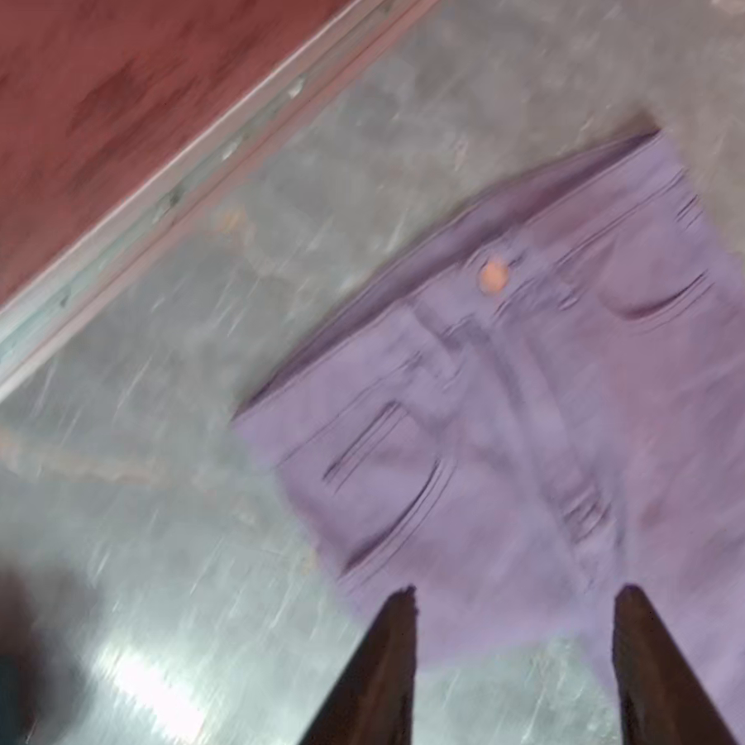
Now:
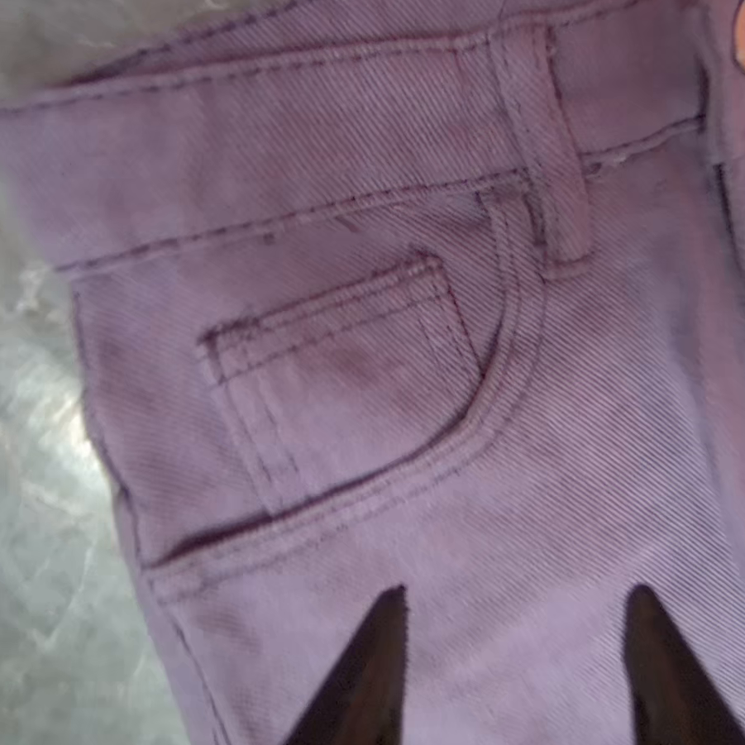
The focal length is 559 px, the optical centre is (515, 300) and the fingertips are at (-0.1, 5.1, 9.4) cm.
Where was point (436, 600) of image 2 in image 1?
[453, 556]
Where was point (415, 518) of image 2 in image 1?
[439, 516]
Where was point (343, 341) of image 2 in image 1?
[376, 451]
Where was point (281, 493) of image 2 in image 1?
[374, 527]
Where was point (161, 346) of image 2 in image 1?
[310, 486]
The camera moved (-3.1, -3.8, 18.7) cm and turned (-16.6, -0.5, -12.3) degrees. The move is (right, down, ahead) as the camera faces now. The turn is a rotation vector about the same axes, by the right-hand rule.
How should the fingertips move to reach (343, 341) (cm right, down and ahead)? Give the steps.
Match in image 1: (376, 451)
Lens distortion: small, but non-square pixels can throw off triangulation
Depth by eye ≈ 13.7 cm
Right of the camera = (x − centre x) × depth / focal length = (343 − 515) × 13.7 / 559 = -4.2 cm
Down from the camera = (y − centre y) × depth / focal length = (341 − 300) × 13.7 / 559 = 1.0 cm
From the fingertips = (right, down, depth) − fingertips = (-4.2, 1.0, 13.7) − (-0.1, 5.1, 9.4) = (-4.1, -4.1, 4.3) cm
Between the fingers? no
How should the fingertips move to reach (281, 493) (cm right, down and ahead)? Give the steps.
Match in image 1: (374, 527)
Lens distortion: small, but non-square pixels can throw off triangulation
Depth by eye ≈ 13.9 cm
Right of the camera ≈ -5.8 cm
Down from the camera ≈ 4.5 cm
From the fingertips = (right, down, depth) − fingertips = (-5.8, 4.5, 13.9) − (-0.1, 5.1, 9.4) = (-5.7, -0.6, 4.5) cm
Between the fingers? no
